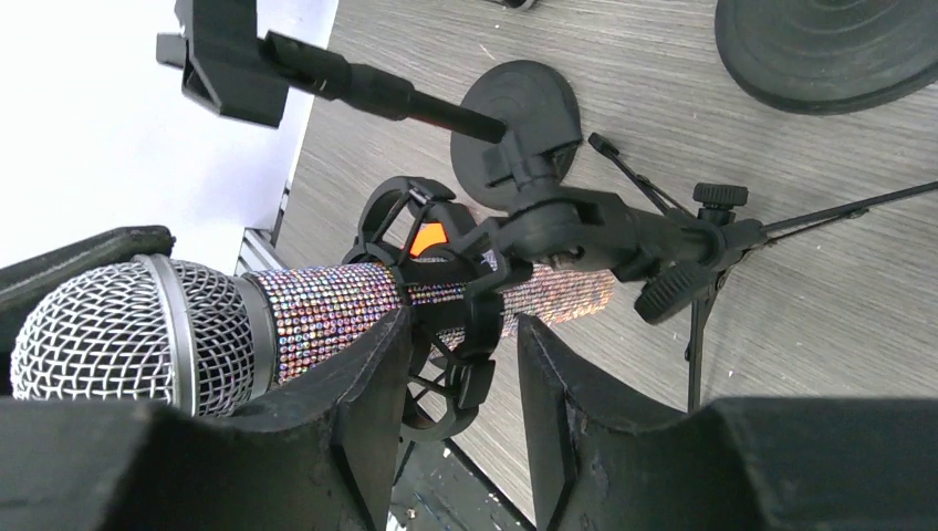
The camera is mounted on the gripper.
When passing the glittery handle @ (x=330, y=301) over to the microphone @ (x=170, y=332), does the object travel rightward in the photo?
Answer: no
A sideways reach starts at the glittery handle @ (x=330, y=301) and ends at the microphone @ (x=170, y=332). Which image direction is that, right or left?
Answer: left
